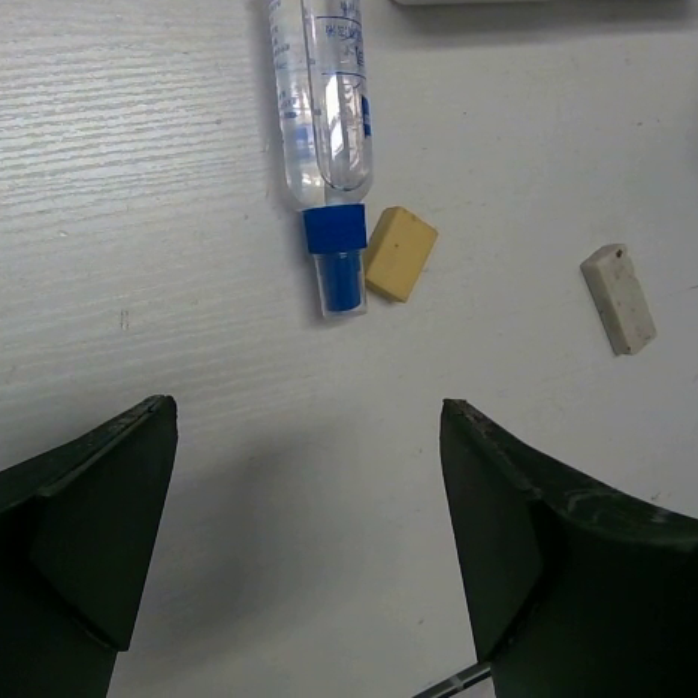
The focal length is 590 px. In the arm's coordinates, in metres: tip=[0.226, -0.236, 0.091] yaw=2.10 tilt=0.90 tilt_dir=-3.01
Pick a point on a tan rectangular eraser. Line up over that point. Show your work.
Tan rectangular eraser: at (402, 241)
Where the gripper would land: (220, 374)
Offset right in the image ≈ 0.069 m
Offset up in the image ≈ 0.051 m
Image right, in the arm's axes = (cos(yaw), sin(yaw)) = (cos(2.10), sin(2.10)) = (-0.505, 0.863)
Image up, in the arm's axes = (-sin(yaw), cos(yaw)) = (-0.863, -0.505)
Move = offset right × image right + offset up × image up = 0.069 × (-0.505, 0.863) + 0.051 × (-0.863, -0.505) = (-0.079, 0.034) m
New position = tip + move = (0.226, -0.236) + (-0.079, 0.034) = (0.147, -0.202) m
Distance to move = √((-0.079)² + 0.034²) = 0.086 m
Lined up already (within 0.02 m)? 0.086 ≥ 0.02, so no
